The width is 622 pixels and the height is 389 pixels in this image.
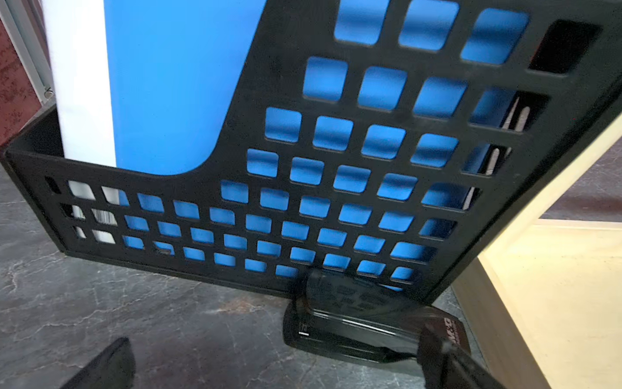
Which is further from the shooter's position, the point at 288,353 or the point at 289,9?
the point at 288,353

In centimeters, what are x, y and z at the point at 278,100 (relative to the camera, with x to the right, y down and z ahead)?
(-1.3, -3.4, 11.1)

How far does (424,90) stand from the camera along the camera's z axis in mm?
116

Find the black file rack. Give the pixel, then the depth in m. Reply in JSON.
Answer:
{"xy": [316, 194], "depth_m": 0.142}

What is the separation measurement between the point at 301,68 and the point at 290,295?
0.489 ft

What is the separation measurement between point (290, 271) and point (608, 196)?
38.1cm

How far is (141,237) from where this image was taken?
17.7cm

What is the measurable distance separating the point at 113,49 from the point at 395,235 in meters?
0.170

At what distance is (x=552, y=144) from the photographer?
0.382 ft

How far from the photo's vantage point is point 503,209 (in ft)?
0.462

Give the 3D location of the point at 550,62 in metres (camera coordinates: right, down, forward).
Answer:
(0.080, -0.042, 0.108)

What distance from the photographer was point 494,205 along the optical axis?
0.139 meters

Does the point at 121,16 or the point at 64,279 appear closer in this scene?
the point at 121,16

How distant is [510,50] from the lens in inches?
3.85

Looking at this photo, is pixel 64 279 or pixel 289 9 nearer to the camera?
pixel 289 9

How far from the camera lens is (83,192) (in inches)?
6.18

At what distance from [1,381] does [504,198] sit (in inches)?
10.56

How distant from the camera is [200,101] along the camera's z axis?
0.148 m
